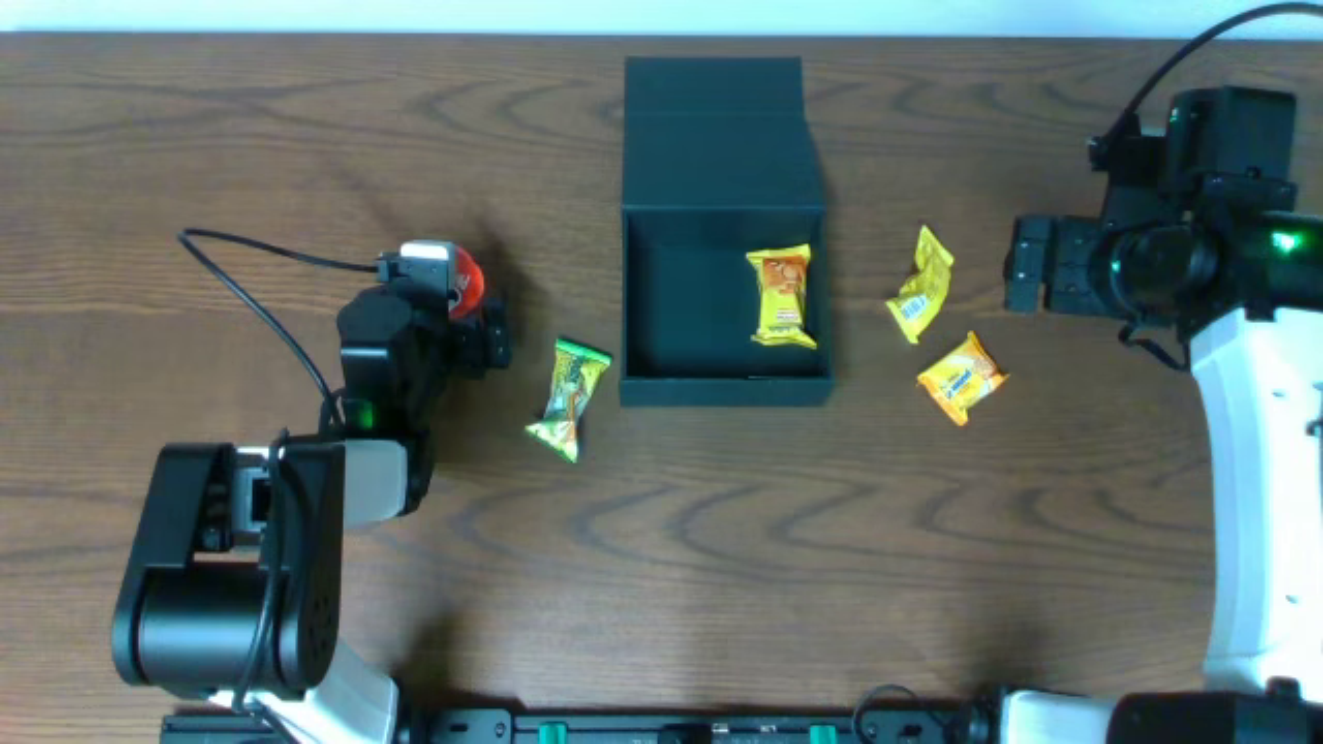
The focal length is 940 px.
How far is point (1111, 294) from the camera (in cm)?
61.1
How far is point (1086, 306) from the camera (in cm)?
63.9
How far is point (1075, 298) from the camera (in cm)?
63.8
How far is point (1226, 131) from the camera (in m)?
0.506
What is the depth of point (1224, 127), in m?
0.508
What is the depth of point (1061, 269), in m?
0.636
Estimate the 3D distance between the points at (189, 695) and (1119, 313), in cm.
61.1
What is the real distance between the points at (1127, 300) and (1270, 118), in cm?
13.1
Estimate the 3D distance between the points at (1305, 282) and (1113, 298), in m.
0.163
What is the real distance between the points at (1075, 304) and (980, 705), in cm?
30.8
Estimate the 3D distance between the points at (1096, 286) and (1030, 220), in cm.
6.5
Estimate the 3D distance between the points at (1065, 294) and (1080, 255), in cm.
2.8
